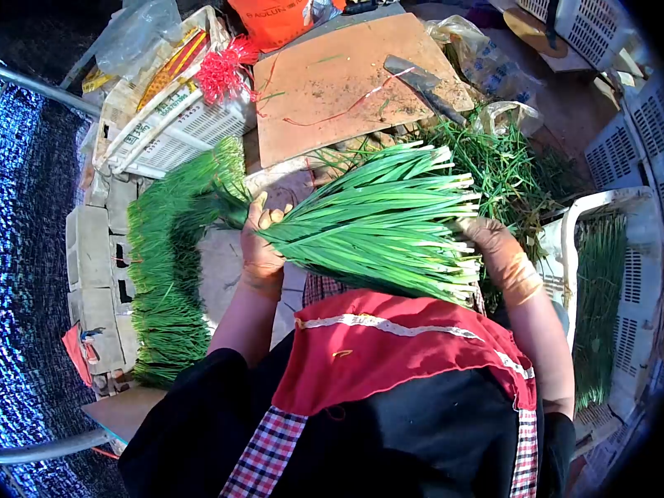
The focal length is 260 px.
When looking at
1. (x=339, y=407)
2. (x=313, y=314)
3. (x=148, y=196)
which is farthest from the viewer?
(x=148, y=196)

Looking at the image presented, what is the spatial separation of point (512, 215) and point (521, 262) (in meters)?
0.260

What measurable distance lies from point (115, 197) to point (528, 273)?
61.37 inches

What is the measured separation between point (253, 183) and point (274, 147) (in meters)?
0.331

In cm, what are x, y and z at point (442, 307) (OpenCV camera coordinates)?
(10.5, 5.5, 22.1)

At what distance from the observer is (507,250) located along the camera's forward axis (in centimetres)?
27.0

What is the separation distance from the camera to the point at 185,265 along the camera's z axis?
928 millimetres

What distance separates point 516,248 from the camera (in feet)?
0.884

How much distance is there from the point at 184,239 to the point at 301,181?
22.02 inches

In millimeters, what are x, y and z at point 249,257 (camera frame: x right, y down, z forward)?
(-122, 13, 366)

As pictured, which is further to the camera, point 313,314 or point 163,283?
point 163,283

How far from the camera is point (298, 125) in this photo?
22.98 inches

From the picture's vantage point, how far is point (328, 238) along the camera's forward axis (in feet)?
1.078

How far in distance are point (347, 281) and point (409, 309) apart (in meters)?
0.127

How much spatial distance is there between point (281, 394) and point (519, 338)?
292mm

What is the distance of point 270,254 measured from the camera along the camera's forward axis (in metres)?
0.370

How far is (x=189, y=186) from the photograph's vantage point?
923 millimetres

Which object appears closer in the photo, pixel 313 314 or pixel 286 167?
pixel 313 314

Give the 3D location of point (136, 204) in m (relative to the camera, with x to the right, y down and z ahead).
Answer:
(-0.981, -0.218, 0.993)

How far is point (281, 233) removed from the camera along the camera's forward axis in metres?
0.357

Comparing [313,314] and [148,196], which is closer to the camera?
[313,314]

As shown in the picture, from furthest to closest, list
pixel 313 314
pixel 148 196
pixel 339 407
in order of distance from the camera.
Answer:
pixel 148 196
pixel 313 314
pixel 339 407

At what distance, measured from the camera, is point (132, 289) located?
1009 millimetres
